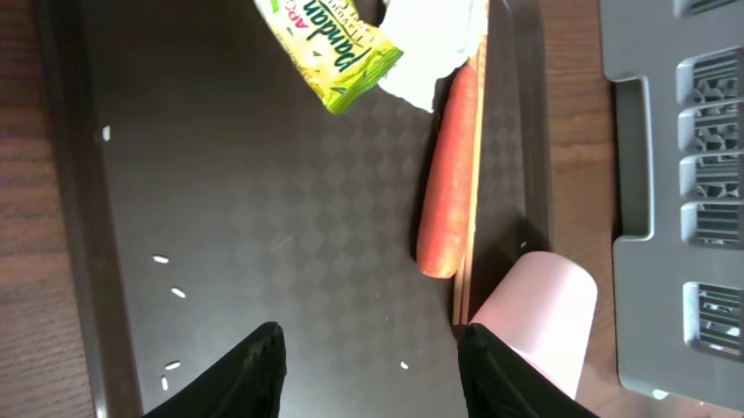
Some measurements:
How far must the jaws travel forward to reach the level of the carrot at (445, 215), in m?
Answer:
0.136
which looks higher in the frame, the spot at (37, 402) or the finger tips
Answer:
the finger tips
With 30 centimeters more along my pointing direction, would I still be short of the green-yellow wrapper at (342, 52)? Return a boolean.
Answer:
false
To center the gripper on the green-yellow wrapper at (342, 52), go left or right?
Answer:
left
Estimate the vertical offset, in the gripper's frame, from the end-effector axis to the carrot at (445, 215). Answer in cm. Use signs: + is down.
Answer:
3.3
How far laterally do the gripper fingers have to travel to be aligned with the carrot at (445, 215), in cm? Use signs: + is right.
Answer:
4.4
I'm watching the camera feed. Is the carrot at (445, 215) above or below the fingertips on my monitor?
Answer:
above
